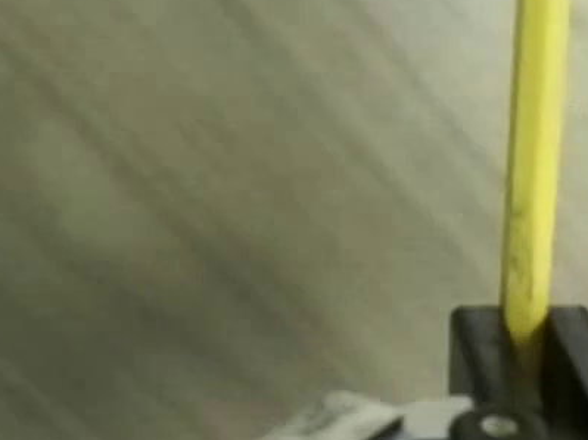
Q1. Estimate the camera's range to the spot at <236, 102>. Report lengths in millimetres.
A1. 278 mm

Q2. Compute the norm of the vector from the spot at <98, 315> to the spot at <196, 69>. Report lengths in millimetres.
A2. 75 mm

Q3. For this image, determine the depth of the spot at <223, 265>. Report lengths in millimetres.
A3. 294 mm

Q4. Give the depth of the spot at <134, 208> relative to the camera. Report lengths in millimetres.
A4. 288 mm

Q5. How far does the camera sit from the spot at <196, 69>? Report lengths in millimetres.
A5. 275 mm

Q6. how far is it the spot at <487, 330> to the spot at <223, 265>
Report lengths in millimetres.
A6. 143 mm

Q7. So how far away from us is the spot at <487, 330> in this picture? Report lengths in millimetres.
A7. 159 mm

